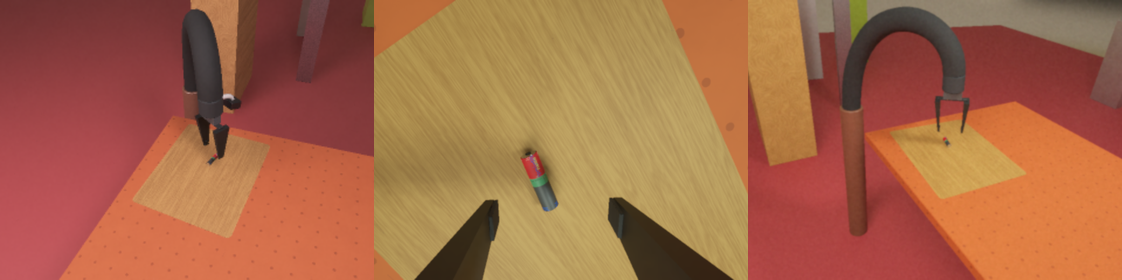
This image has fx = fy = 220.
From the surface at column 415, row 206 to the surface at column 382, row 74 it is 10.9 centimeters.
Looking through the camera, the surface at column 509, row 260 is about 20.4 centimeters away.
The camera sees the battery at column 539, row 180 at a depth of 17.6 centimeters.
